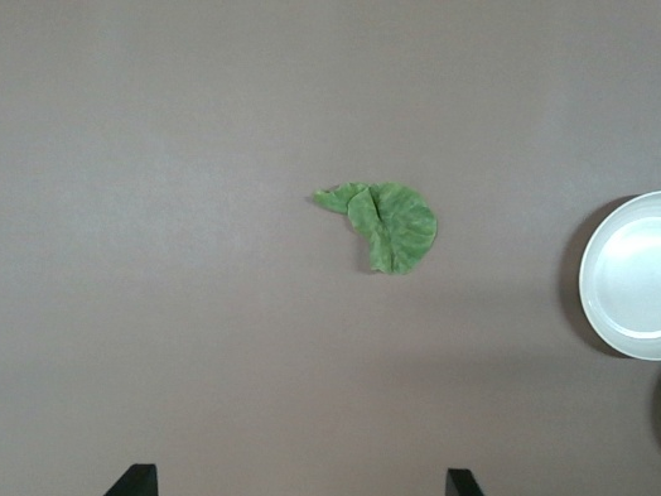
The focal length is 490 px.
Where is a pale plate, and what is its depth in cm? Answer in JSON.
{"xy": [655, 277], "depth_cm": 58.2}
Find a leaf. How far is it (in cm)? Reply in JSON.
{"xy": [386, 213], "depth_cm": 57.4}
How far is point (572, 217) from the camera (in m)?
0.58
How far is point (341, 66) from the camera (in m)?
0.56
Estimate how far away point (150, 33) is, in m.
0.55
